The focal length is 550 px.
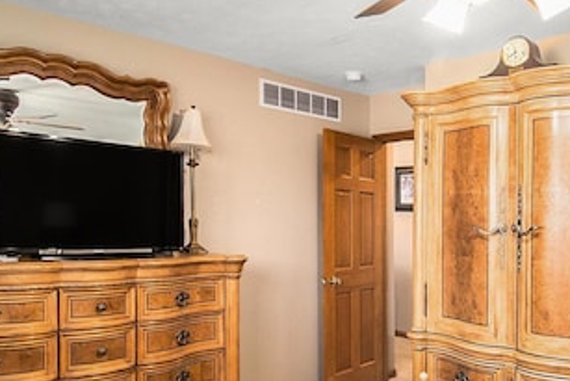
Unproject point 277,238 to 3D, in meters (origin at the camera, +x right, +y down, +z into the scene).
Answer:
(-0.04, 0.37, 4.11)

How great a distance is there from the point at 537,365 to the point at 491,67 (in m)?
1.89

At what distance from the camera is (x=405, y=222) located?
6718 millimetres

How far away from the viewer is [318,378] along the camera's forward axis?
428 cm

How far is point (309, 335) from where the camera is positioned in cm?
425

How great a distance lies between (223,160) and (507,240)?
199 centimetres

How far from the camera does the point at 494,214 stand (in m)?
2.68

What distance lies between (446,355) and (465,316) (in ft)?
0.83

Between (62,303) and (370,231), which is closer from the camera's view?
(62,303)

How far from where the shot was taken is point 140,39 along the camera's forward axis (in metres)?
3.52

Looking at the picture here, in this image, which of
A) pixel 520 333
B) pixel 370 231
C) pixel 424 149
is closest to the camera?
pixel 520 333

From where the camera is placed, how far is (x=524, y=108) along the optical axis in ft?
8.58

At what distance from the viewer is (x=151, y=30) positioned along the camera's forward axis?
3402 millimetres

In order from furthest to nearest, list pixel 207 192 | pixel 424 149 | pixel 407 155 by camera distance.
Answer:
pixel 407 155 → pixel 207 192 → pixel 424 149

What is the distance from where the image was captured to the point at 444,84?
12.0ft

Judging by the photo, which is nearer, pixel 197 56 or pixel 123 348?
pixel 123 348

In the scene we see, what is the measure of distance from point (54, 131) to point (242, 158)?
48.2 inches

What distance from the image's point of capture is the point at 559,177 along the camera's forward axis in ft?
8.16

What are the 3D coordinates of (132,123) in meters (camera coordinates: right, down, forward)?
(-0.87, -0.38, 3.43)

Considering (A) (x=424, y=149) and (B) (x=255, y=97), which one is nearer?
(A) (x=424, y=149)

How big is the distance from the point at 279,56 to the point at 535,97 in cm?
176

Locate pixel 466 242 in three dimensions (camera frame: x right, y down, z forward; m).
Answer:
(0.96, 0.27, 2.79)

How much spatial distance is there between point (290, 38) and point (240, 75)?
674mm
